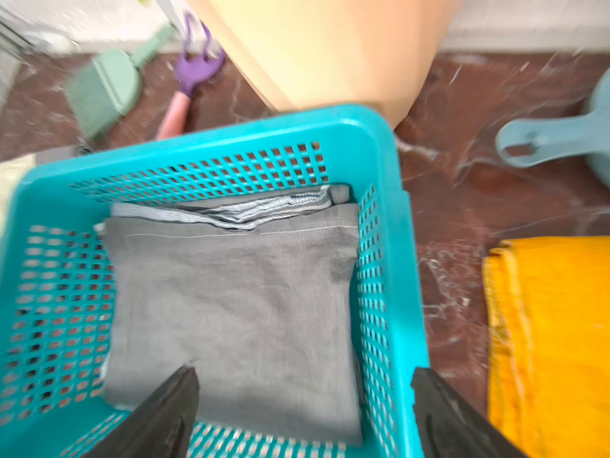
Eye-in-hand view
* **fingertips → the teal basket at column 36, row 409:** 30.4 cm
* **fingertip-to-yellow cloth at column 582, row 296 distance:** 23.3 cm
